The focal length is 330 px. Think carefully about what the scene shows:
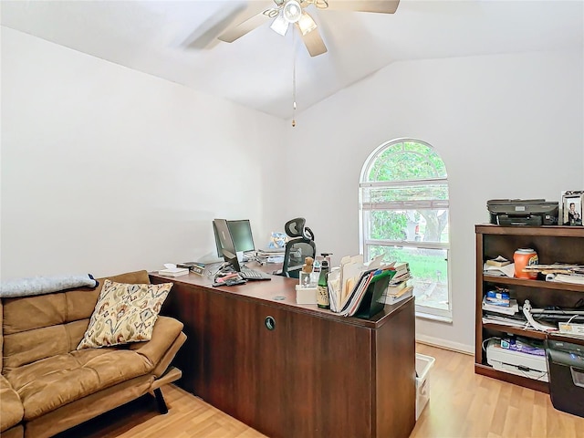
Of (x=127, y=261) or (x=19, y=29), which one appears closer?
(x=19, y=29)

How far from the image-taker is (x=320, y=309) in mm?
1729

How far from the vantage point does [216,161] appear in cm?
348

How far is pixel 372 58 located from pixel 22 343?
3619 mm

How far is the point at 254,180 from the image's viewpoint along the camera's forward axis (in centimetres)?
391

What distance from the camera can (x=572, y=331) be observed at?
2.37 m

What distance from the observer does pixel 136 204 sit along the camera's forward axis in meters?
2.80

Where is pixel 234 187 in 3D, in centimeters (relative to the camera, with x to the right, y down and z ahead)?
(-64, -35, 368)

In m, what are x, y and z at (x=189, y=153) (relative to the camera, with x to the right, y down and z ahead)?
(-1.00, -0.64, 3.21)

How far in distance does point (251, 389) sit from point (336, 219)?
2.30 meters

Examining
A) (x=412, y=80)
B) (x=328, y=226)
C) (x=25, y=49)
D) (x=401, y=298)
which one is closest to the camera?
(x=401, y=298)

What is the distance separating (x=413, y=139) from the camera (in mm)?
3383

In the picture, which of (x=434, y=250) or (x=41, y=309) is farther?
(x=434, y=250)

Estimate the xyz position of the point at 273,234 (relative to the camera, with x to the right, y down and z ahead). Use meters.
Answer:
(-0.22, 0.19, 3.92)

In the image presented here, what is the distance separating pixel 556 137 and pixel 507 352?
177 centimetres

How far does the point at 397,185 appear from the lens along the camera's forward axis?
11.8 ft

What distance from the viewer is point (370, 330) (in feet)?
5.02

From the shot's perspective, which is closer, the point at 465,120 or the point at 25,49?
the point at 25,49

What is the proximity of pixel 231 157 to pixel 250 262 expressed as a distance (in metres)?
1.18

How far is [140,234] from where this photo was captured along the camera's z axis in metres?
2.82

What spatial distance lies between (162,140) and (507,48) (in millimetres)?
3065

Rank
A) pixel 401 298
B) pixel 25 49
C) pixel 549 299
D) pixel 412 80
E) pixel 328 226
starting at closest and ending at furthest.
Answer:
pixel 401 298, pixel 25 49, pixel 549 299, pixel 412 80, pixel 328 226

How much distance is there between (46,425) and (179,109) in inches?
100
